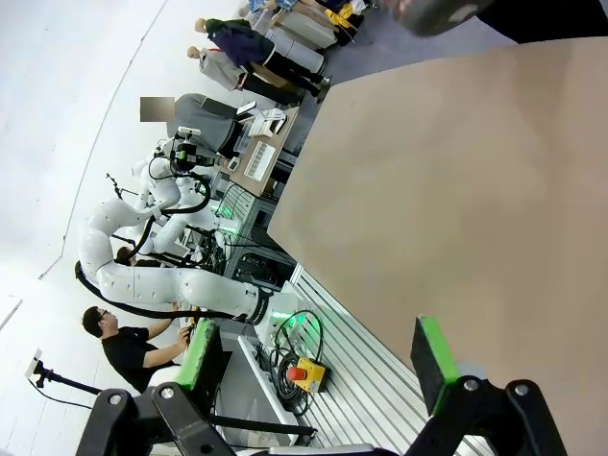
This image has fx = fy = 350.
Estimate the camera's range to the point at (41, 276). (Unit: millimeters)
2983
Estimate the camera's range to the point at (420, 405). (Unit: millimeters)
595
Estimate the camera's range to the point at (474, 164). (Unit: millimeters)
518
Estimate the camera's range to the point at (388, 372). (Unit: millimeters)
704
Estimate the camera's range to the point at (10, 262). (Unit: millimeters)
2934
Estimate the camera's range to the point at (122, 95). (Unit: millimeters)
3256
